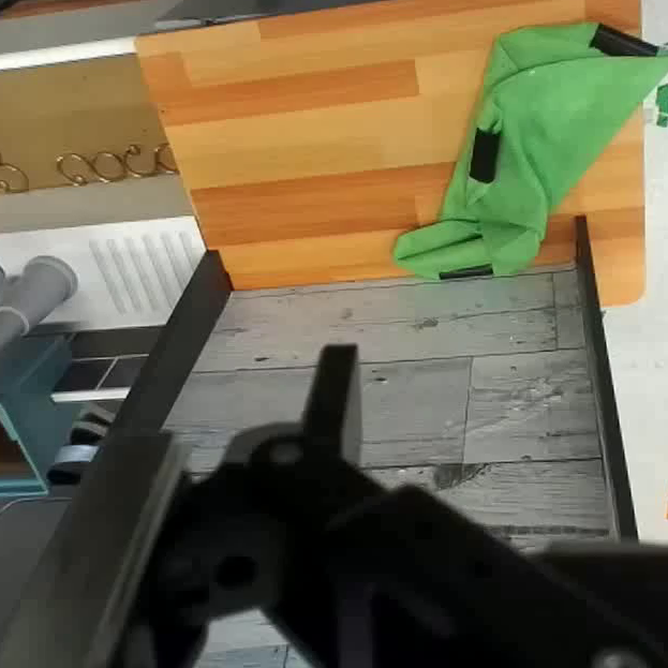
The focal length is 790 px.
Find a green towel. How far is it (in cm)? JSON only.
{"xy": [561, 95], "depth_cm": 60.6}
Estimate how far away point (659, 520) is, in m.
1.660
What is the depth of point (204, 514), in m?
0.109
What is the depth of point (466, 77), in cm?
62.0
